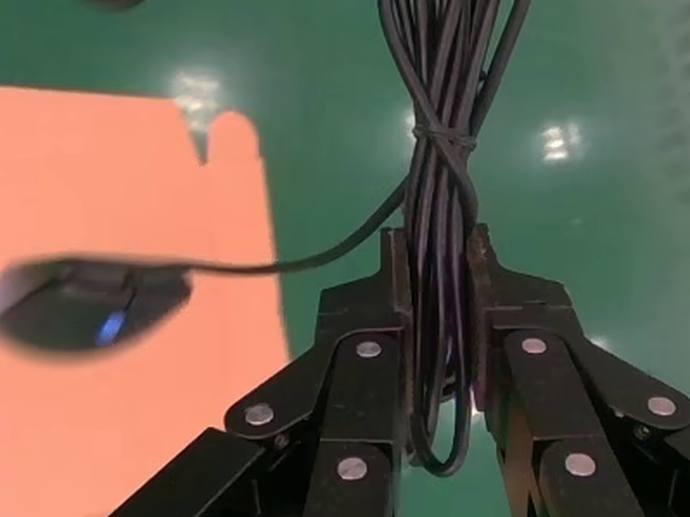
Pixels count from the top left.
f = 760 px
Q: the point at column 549, row 474 further from lens than the point at column 125, row 483
Write 1 for yes and 0 for no.
A: 0
Q: How far away does the point at column 358, row 478 sit from the point where this was shot?
A: approx. 8.8 cm
Q: camera distance: the point at column 97, row 168 less than the point at column 346, row 192? Write 1 for yes and 0 for no.
A: 1
Q: From the camera, how far is the point at column 123, row 438?
A: approx. 48.8 cm
